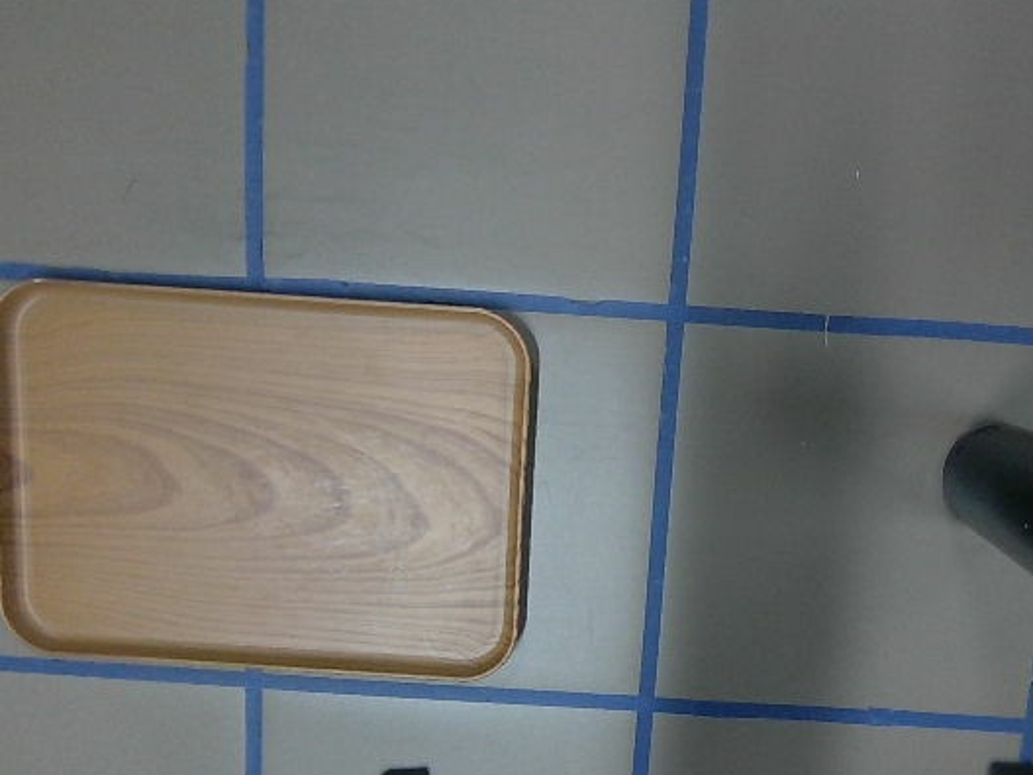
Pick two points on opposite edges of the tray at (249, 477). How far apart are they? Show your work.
True span ~ 22.1 cm
Opposite edges: (248, 663), (271, 296)
Apparent span = sqrt((271 - 248)**2 + (663 - 296)**2) = 368 px
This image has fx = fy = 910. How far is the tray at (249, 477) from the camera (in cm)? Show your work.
Depth = focal length * true span / apparent span = 910 * 22.1 / 368 = 54.6 cm
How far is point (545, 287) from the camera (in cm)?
52.1
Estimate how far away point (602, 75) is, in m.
0.50
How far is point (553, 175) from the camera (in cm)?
51.1
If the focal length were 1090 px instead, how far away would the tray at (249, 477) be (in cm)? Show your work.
Depth = focal length * true span / apparent span = 1090 * 22.1 / 368 = 65.5 cm
